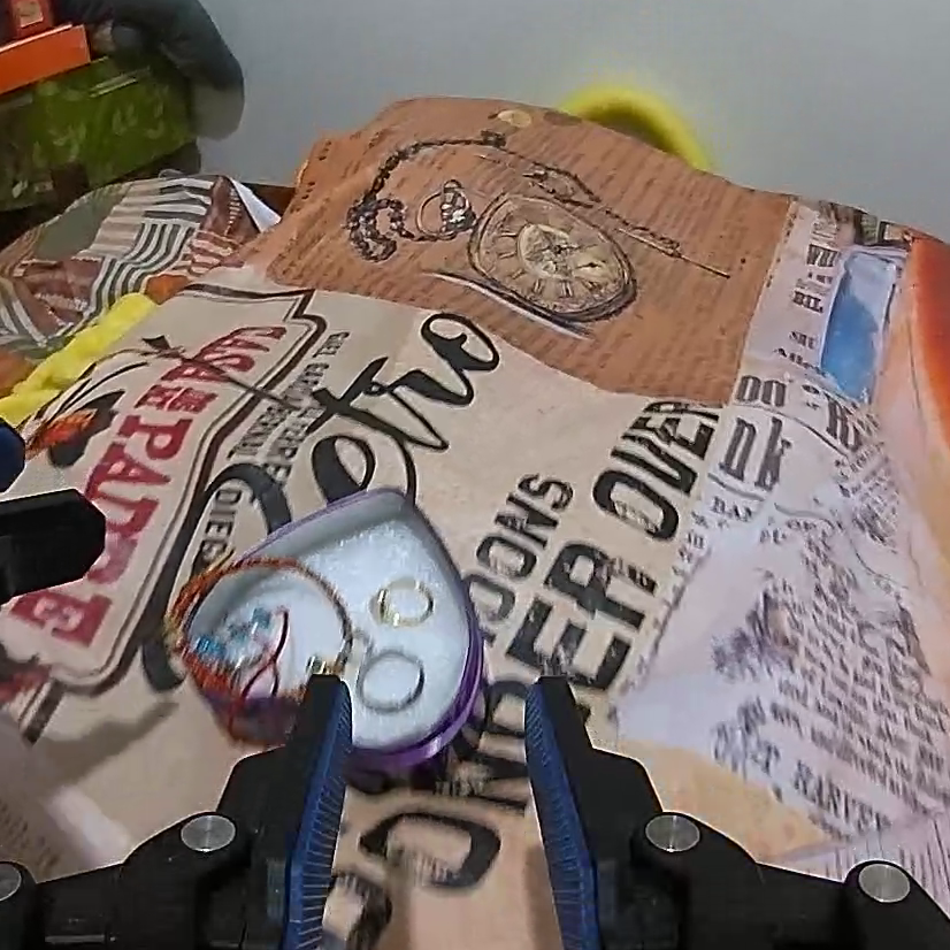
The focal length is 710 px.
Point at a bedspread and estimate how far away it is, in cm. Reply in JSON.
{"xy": [797, 571], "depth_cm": 27.0}
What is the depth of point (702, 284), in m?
0.530
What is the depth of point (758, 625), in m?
0.250
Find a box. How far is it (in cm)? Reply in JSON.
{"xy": [337, 605], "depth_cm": 24.4}
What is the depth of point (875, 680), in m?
0.241
